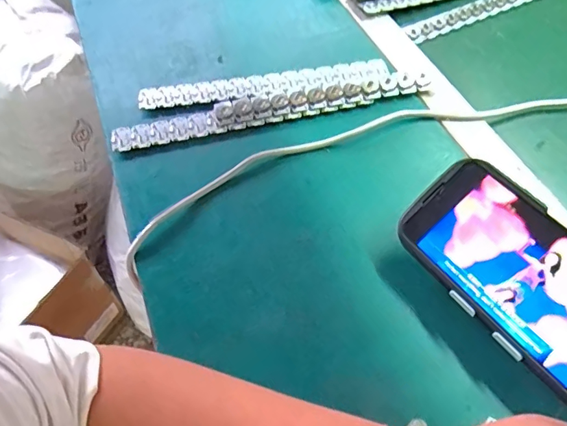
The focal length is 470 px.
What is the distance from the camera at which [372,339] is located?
33.3 cm

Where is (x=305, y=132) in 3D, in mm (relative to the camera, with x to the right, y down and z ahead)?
(21, -78, 457)

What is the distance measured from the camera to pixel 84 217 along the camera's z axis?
1.141m

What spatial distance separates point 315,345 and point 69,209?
93.2 centimetres

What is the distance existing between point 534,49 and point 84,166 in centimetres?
86.7

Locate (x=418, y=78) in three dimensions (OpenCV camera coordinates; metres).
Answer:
(0.136, -0.135, 0.476)

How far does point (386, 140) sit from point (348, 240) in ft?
0.379

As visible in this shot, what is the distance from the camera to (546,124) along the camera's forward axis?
462mm

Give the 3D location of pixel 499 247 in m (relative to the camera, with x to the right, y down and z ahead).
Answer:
(0.147, 0.024, 0.321)

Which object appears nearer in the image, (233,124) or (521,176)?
(521,176)

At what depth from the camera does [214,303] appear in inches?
13.93

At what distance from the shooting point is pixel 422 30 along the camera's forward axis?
541 mm

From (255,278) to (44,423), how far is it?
0.573 ft

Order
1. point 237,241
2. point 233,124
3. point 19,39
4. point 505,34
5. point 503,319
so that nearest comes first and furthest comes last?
1. point 503,319
2. point 237,241
3. point 233,124
4. point 505,34
5. point 19,39

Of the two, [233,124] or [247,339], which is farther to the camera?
[233,124]

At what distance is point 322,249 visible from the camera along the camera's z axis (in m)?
0.378

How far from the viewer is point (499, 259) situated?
12.57 inches

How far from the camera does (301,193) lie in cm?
41.1

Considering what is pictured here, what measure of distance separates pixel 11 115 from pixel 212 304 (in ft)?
2.421

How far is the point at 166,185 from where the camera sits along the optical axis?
0.428m

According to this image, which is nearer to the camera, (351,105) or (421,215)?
(421,215)

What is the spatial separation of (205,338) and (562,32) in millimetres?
518

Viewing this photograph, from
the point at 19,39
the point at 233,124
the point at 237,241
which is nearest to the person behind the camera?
the point at 237,241
